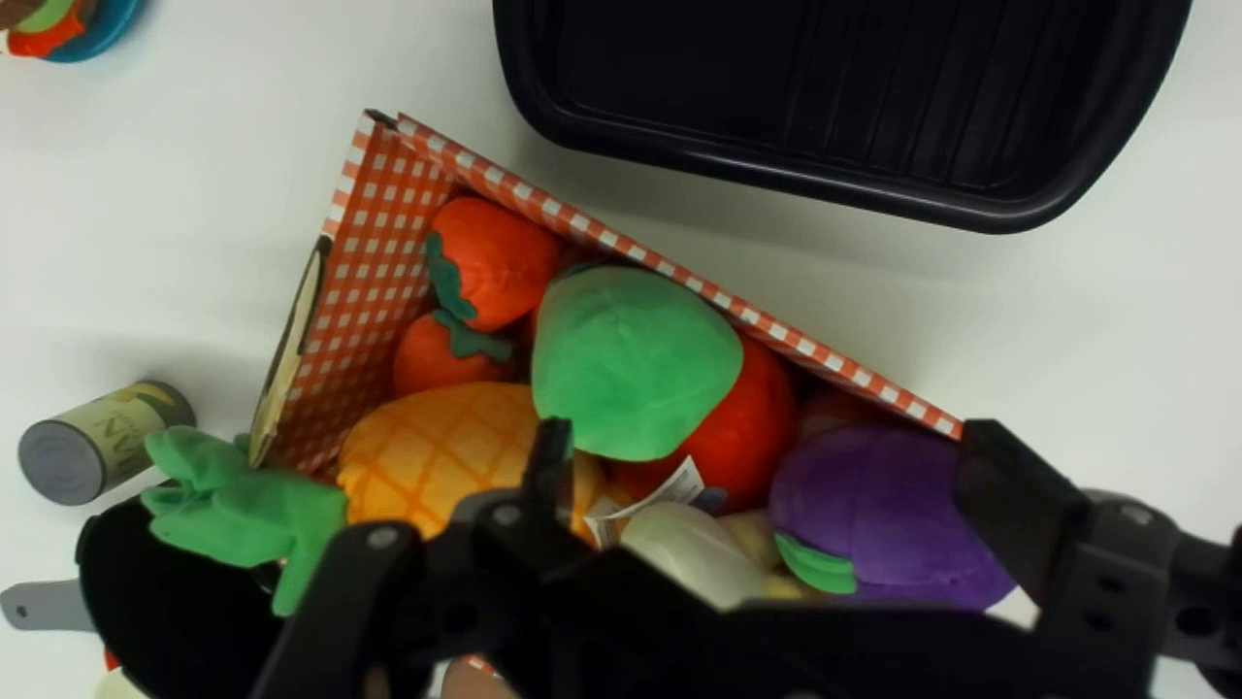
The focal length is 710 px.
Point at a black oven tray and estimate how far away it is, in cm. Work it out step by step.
Pixel: (757, 176)
Opposite edges: (523, 117), (1143, 117)
Span in the image = 1143 - 523 = 620 px
Physical span ≈ 24.0 cm
Distance from the camera = focal length * physical span / span in the image = 710 * 24.0 / 620 = 27.5 cm
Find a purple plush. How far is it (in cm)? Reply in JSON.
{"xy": [874, 504], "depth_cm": 23.0}
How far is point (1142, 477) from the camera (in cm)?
33.2
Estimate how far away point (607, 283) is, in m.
0.223
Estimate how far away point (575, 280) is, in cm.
23.5
